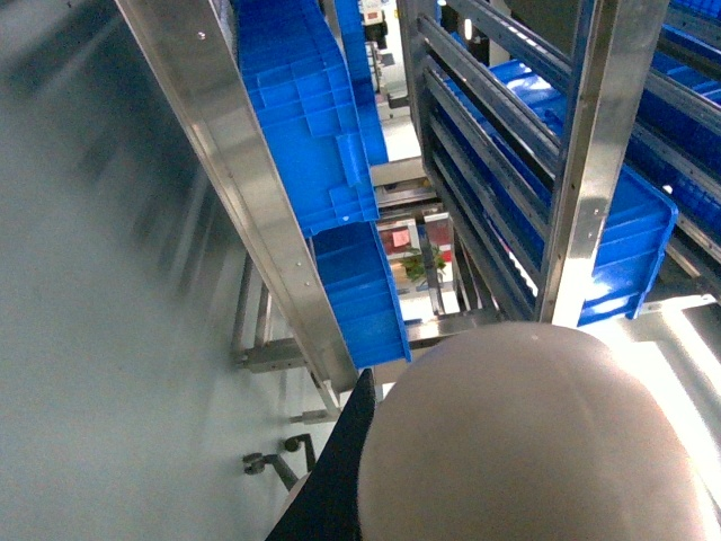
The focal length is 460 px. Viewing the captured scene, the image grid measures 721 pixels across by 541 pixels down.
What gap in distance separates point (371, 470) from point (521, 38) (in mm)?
1057

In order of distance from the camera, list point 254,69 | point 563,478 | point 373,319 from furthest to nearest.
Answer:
point 373,319 → point 254,69 → point 563,478

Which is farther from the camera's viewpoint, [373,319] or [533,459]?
[373,319]

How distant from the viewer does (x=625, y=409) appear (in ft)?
0.25

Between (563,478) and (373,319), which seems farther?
(373,319)

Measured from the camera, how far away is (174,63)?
1.852ft

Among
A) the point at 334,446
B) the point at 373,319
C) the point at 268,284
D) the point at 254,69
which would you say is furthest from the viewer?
the point at 373,319

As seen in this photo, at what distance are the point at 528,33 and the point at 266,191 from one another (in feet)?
2.19

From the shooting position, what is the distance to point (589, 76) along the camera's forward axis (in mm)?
624

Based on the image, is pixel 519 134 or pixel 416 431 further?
pixel 519 134

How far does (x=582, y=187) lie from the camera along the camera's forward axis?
74.8 centimetres

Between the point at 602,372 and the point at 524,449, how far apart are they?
0.84 inches

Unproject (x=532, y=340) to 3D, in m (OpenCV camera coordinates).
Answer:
(0.031, 0.012, 0.088)

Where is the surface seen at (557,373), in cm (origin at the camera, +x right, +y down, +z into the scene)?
(3.3, 1.7, 8.1)

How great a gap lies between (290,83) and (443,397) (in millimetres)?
665

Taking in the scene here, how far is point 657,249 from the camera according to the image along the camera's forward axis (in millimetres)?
907

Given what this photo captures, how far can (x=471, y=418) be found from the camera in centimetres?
7.9

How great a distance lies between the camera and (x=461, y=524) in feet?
0.23

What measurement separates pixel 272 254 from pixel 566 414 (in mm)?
775

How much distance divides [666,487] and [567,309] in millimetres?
928

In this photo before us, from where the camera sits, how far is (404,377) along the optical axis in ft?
0.31

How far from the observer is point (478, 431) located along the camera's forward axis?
0.255 ft

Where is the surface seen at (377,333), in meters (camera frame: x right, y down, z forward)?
(0.017, 0.139, 1.195)
